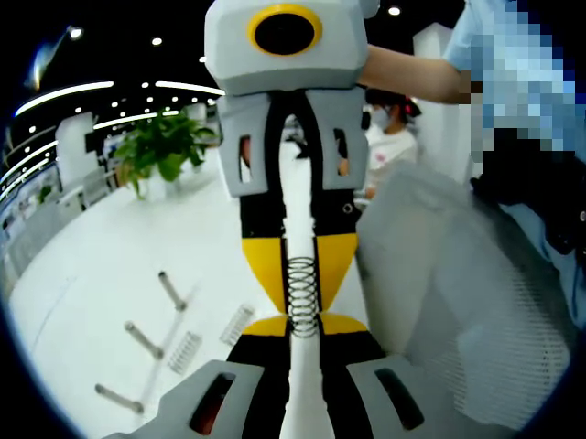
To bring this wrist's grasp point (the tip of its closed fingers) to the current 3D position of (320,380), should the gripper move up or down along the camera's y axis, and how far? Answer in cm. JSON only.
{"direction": "down", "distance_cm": 8.0}

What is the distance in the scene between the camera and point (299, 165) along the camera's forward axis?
808 millimetres

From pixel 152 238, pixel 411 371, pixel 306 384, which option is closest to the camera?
pixel 411 371

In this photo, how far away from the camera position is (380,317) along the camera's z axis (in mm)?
196

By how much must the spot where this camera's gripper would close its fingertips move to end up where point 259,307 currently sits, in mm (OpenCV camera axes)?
(-49, 38, 92)

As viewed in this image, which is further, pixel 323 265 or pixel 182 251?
pixel 182 251

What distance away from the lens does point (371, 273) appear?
0.823 ft

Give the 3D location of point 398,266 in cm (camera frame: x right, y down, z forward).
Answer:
(12.4, 5.3, 21.6)

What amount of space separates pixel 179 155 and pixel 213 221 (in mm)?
283

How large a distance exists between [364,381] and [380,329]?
17.4cm

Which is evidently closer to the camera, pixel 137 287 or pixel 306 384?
pixel 306 384

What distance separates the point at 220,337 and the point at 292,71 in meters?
0.230

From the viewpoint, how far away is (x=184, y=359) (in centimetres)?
13.6

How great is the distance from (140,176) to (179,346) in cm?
56.1

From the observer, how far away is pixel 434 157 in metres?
1.379

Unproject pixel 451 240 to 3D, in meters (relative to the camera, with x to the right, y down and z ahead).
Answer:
(0.166, 0.018, 0.163)

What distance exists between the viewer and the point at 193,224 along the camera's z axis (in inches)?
14.89

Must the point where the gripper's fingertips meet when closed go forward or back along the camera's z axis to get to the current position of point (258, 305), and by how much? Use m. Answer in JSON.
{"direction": "forward", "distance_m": 0.094}

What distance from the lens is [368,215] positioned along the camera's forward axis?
31.6cm

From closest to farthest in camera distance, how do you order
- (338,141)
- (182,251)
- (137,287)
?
(338,141) < (137,287) < (182,251)

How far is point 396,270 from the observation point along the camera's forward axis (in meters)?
0.215

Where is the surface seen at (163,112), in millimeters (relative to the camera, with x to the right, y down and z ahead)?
(-407, -334, 405)

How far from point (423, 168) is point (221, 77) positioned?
0.871 ft

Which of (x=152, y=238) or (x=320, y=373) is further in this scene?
(x=152, y=238)

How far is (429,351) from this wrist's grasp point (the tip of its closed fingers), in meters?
0.130

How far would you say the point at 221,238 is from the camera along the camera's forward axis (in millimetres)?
334

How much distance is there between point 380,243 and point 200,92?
20.278ft
